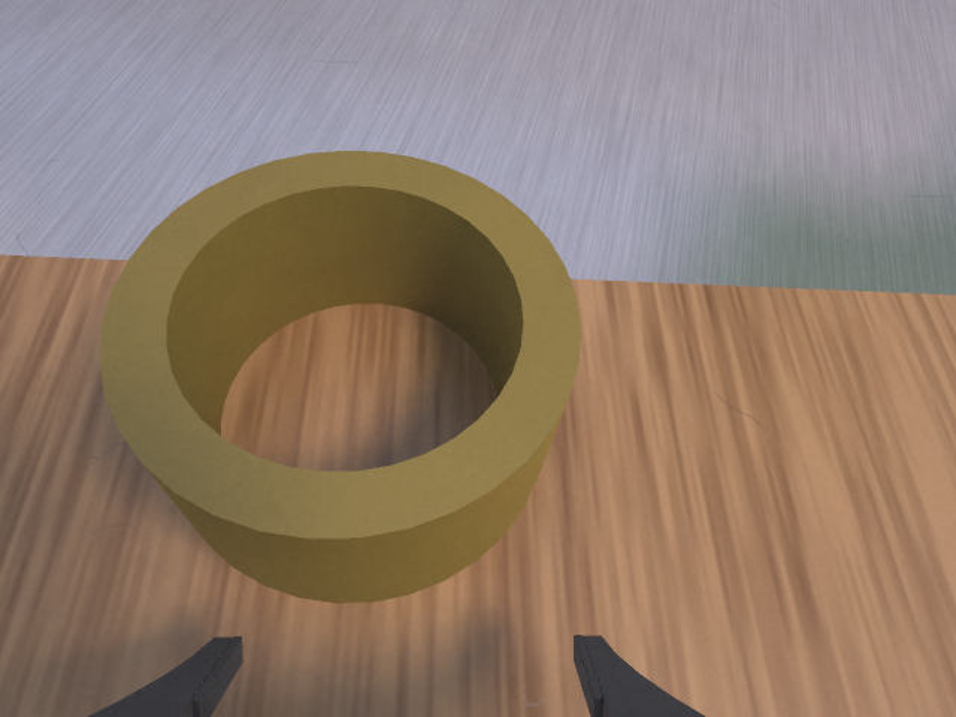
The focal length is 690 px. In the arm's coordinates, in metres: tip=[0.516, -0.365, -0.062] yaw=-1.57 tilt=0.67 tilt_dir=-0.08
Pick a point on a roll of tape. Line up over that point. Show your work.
Roll of tape: at (296, 269)
Where the gripper would land if lowered straight down: (409, 670)
Error right in the picture ≈ -0.034 m
Error up in the picture ≈ 0.097 m
Picture right, in the arm's axes = (cos(yaw), sin(yaw)) = (cos(-1.57), sin(-1.57)) = (0.001, -1.000)
Picture up, in the arm's axes = (-sin(yaw), cos(yaw)) = (1.000, 0.001)
Move = error right × picture right + error up × picture up = -0.034 × (0.001, -1.000) + 0.097 × (1.000, 0.001) = (0.097, 0.034) m
Goal = tip + move = (0.516, -0.365) + (0.097, 0.034) = (0.613, -0.331) m
Length of the move = √(0.097² + 0.034²) = 0.103 m
Lined up before the move (within 0.02 m)? 0.103 ≥ 0.02, so no
